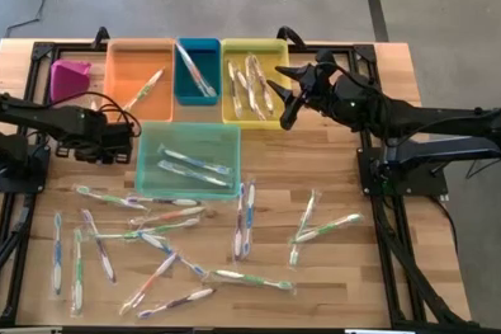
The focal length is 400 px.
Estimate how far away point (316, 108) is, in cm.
83.8
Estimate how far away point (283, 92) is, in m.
0.861
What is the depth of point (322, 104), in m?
0.813
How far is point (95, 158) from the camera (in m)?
0.962
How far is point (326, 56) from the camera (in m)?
0.851
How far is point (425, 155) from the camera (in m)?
0.859
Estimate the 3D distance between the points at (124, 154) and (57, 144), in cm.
16.5
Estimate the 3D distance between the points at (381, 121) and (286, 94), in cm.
19.0
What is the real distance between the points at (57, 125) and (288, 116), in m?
0.457
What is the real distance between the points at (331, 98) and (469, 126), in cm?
24.1
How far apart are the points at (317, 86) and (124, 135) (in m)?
0.411
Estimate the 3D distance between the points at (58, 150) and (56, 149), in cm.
0.7
